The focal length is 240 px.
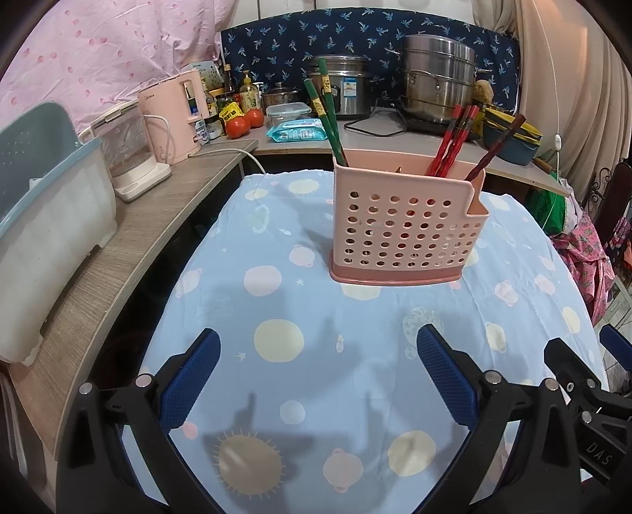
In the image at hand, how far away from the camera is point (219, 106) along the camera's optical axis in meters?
0.805

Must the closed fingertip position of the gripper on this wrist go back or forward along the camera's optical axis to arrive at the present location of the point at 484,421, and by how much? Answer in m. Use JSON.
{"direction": "back", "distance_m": 0.087}

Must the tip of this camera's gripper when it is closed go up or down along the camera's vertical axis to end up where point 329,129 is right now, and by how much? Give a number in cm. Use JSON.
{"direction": "up", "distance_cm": 15.4}

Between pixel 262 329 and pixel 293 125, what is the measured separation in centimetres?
59.2

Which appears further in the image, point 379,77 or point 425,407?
point 379,77

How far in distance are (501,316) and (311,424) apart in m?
0.263

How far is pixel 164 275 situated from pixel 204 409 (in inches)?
9.41

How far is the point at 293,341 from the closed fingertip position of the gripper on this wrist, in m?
0.129

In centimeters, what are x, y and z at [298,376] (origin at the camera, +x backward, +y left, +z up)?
(-21.8, 1.7, -11.7)

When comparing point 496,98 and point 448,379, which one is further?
point 496,98

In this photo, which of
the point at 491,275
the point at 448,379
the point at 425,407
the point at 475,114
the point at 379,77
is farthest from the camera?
the point at 379,77

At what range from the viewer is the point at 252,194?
0.452 m

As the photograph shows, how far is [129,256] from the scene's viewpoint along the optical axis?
11.37 inches

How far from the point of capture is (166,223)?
1.111ft

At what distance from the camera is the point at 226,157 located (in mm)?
525

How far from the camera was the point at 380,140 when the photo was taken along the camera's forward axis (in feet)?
2.047

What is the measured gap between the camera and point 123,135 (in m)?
0.364

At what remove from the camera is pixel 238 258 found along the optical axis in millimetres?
331

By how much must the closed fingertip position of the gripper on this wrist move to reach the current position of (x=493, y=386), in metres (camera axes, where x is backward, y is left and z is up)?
(0.074, -0.059, -0.008)

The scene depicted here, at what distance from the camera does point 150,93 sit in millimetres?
400

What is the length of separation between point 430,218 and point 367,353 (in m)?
0.152

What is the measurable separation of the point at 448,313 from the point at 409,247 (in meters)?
0.097

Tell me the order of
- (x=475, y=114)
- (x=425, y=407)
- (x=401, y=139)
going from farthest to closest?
(x=401, y=139)
(x=475, y=114)
(x=425, y=407)

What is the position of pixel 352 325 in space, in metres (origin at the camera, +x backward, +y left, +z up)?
(-0.256, -0.040, -0.075)

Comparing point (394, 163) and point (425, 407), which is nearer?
point (425, 407)

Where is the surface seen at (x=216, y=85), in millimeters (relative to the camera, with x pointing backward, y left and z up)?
(-873, 476, 809)

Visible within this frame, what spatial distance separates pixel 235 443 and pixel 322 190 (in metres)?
0.425
